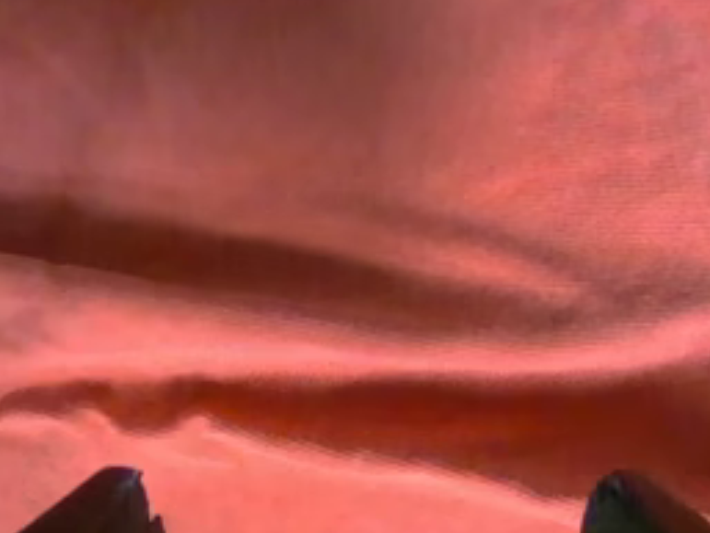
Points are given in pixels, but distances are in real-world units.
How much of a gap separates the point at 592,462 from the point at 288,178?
0.075 m

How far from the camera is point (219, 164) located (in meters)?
0.171

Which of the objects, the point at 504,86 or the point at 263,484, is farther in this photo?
the point at 263,484

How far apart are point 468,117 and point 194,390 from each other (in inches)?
3.11

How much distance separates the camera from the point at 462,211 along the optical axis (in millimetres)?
155

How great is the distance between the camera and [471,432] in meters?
0.164

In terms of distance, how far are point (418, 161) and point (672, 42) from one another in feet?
0.148

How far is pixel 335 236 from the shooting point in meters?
0.165

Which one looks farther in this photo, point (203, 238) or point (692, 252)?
point (203, 238)

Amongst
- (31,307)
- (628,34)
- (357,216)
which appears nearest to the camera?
(628,34)

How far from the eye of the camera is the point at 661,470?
0.500ft

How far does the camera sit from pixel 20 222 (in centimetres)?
19.1

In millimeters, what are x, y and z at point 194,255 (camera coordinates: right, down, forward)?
(-31, -2, 177)

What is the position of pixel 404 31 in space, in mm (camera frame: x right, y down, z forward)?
(8, -39, 153)

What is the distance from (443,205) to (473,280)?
0.014m

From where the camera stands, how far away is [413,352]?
0.538ft

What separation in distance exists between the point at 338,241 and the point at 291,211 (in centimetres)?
1.1

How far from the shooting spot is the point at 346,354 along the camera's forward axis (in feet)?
0.556

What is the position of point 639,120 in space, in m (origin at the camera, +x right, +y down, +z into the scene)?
(0.045, -0.023, 0.142)

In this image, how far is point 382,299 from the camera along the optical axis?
164 mm

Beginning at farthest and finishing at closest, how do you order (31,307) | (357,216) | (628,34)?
(31,307), (357,216), (628,34)

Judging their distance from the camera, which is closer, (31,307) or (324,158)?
(324,158)

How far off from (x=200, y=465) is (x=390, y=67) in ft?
0.295
